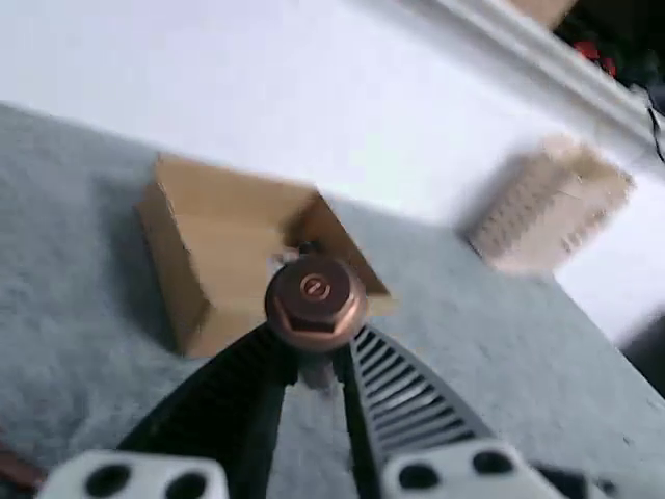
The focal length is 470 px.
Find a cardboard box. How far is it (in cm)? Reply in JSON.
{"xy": [218, 224], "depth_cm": 41.2}
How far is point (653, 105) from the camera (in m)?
0.632
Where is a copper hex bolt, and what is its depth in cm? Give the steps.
Pixel: (315, 296)
Endpoints: (282, 337), (351, 269)
Size in the image = √((351 − 282)² + (337 − 269)²) = 97 px
Actual size ≈ 2.1 cm
Depth = focal length × actual size / size in the image = 470 × 2.1 / 97 = 10.2 cm
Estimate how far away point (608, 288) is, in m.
0.937
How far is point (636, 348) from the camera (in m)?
1.187
